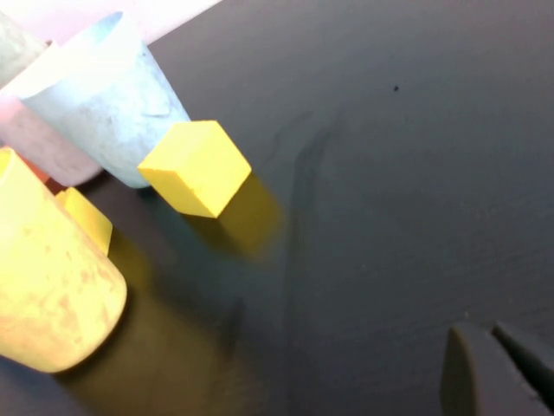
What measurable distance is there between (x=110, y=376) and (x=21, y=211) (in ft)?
0.233

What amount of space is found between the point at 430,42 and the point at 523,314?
148 mm

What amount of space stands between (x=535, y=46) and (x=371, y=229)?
0.323 feet

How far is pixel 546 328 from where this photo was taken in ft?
0.432

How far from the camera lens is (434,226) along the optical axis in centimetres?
17.0

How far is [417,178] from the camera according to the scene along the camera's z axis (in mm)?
188

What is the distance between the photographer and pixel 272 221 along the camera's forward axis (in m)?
0.215

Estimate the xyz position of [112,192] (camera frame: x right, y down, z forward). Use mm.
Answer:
(-94, -13, 313)

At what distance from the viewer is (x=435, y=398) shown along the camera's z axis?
13.4 cm

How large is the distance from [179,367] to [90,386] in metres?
0.044

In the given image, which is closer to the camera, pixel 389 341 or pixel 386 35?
pixel 389 341

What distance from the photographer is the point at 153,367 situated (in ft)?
0.639

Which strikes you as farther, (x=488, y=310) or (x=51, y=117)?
(x=51, y=117)

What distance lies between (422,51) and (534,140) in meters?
0.085

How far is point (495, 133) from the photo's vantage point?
7.22 inches

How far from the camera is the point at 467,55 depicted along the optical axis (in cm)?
22.1

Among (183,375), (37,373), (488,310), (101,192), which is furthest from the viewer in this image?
(101,192)

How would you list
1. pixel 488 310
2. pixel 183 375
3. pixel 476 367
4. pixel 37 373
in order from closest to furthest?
pixel 476 367 → pixel 488 310 → pixel 183 375 → pixel 37 373

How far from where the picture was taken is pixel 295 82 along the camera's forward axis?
284 mm

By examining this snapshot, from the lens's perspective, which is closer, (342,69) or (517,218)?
(517,218)

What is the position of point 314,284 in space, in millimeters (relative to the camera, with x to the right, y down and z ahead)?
(15, 24, 180)

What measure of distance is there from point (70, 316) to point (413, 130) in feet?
0.504

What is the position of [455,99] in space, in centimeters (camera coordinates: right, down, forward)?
(7.3, -4.5, 20.6)
